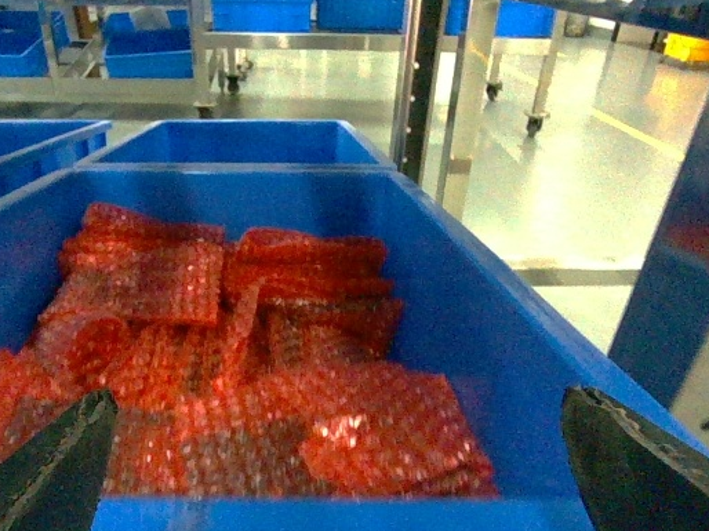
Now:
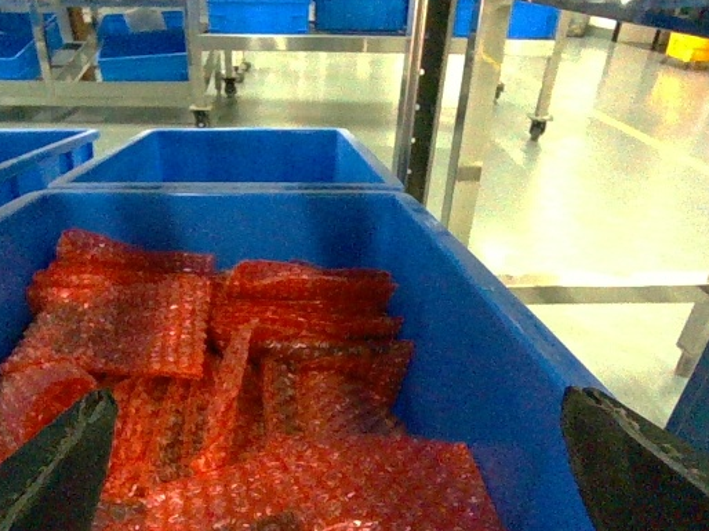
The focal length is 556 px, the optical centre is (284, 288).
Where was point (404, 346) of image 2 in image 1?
[395, 304]
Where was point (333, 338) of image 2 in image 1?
[331, 296]
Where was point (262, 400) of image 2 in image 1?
[270, 347]
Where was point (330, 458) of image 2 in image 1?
[328, 376]
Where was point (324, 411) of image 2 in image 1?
[324, 353]
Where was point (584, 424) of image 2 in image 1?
on the gripper
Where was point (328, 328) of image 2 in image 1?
[328, 288]
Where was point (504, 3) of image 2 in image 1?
[492, 1]
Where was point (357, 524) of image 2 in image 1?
[350, 419]
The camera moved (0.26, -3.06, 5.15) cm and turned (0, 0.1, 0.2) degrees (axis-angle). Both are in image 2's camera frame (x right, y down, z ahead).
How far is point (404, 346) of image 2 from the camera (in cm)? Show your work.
In image 1: (395, 304)
Lens distortion: small
Corrected for the turn = (395, 304) rotated by (0, -0.1, -0.2) degrees = (394, 304)
Shift in y = 304 - 346 = -42 px
Pixels from centre = 304 - 288 = 16 px
Depth = (focal length * move down - pixels from centre * move ahead) / shift = (556 * (-3.06) - 16 * 5.15) / (-42) = (-1701.36 - 82.4) / (-42) = -1783.76 / (-42) = 42.5 cm
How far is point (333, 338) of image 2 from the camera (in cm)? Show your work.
In image 1: (331, 296)
Lens distortion: small
Corrected for the turn = (331, 296) rotated by (0, -0.1, -0.2) degrees = (330, 296)
Shift in y = 296 - 338 = -42 px
Pixels from centre = 296 - 288 = 8 px
Depth = (focal length * move down - pixels from centre * move ahead) / shift = (556 * (-3.06) - 8 * 5.15) / (-42) = (-1701.36 - 41.2) / (-42) = -1742.56 / (-42) = 41.5 cm
